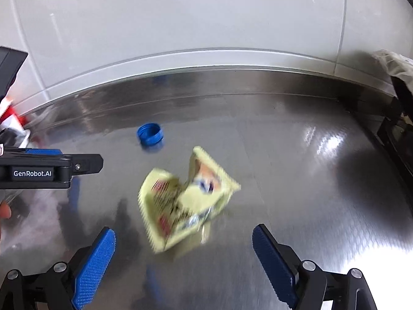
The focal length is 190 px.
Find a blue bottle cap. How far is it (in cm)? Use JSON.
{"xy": [149, 133], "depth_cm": 24.1}
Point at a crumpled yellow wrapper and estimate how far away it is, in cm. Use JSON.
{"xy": [185, 198], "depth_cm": 12.9}
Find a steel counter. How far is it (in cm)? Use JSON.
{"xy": [323, 220], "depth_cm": 14.9}
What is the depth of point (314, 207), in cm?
16.0
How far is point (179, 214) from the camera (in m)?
0.129
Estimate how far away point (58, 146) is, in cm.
26.7
